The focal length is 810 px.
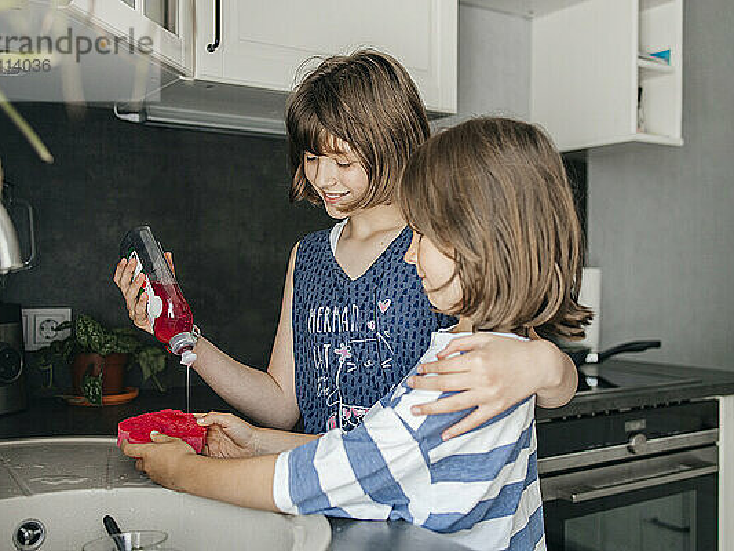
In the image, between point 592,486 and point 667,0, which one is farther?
point 667,0

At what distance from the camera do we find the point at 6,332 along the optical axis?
142cm

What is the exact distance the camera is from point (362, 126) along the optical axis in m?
1.09

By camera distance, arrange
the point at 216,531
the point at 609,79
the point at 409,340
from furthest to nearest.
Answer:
1. the point at 609,79
2. the point at 409,340
3. the point at 216,531

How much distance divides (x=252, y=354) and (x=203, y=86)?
62cm

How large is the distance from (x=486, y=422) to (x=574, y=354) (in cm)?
133

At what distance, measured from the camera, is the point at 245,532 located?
749 millimetres

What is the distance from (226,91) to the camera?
1.58 m

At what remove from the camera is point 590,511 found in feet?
5.36

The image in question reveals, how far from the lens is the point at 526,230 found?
78 cm

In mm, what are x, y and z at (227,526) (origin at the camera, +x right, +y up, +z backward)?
(-131, -237, -767)

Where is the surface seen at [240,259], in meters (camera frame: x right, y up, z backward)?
(-0.29, 0.04, -1.83)

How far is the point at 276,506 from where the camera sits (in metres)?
0.69

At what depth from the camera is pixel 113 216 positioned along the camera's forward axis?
1.66 m

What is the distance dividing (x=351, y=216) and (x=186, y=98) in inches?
24.8

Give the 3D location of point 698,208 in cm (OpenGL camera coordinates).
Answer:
(109, 22, -267)

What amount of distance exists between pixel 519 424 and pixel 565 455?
0.88m

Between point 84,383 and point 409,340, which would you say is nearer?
point 409,340

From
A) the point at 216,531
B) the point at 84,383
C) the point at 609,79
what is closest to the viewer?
the point at 216,531

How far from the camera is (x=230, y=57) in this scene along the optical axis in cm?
149

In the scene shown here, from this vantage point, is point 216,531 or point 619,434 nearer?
point 216,531

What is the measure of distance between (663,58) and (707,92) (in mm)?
623

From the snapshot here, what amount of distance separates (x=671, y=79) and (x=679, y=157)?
1.72 ft
